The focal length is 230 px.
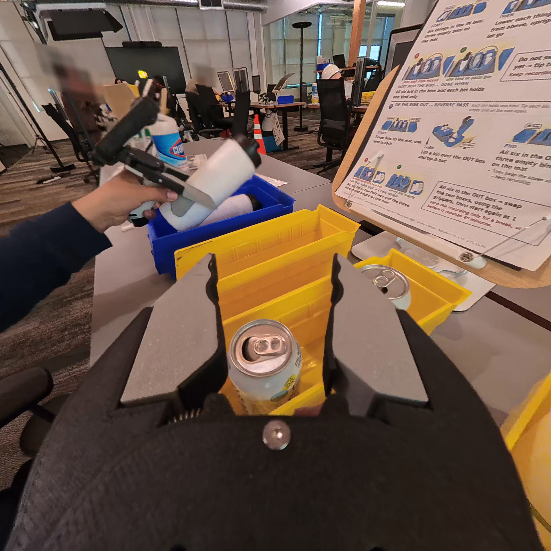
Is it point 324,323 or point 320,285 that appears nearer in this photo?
point 320,285

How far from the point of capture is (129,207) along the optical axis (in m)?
0.385

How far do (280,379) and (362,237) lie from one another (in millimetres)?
451

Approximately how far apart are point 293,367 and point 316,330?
14.7 centimetres

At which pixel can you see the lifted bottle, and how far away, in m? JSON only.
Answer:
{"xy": [220, 178], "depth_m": 0.411}

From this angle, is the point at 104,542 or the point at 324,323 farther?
the point at 324,323

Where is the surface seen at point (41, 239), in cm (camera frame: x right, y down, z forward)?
(-34.1, -5.2, 33.7)

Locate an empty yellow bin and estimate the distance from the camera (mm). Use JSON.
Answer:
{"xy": [268, 247], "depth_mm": 428}

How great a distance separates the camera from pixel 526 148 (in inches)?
9.93

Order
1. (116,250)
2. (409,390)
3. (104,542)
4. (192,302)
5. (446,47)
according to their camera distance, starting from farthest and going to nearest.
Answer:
(116,250) → (446,47) → (192,302) → (409,390) → (104,542)

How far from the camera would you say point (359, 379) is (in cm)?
6.5

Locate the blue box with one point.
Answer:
[208, 235]

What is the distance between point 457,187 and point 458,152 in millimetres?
45

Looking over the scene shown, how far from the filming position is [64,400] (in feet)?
3.361

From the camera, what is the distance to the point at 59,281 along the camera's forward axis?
37.5 cm

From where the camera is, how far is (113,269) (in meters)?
0.497

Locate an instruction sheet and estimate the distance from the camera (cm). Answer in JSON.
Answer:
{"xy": [465, 131], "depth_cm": 29.4}

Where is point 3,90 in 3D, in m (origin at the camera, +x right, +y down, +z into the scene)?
(-5.385, -3.659, 4.573)

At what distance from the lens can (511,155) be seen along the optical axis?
0.857 ft

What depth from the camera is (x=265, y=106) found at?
4.003 meters

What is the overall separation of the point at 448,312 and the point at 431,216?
13.6 cm
